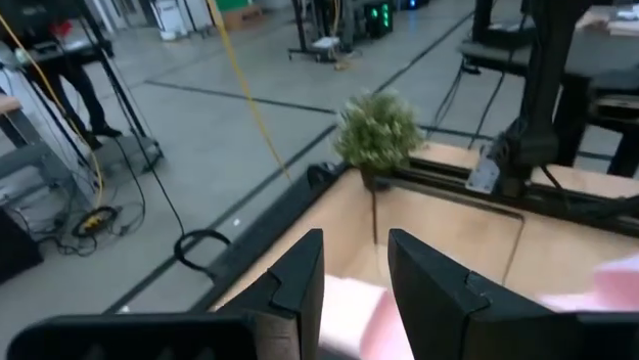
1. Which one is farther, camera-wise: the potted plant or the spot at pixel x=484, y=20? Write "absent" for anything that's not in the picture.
The farther one is the spot at pixel x=484, y=20.
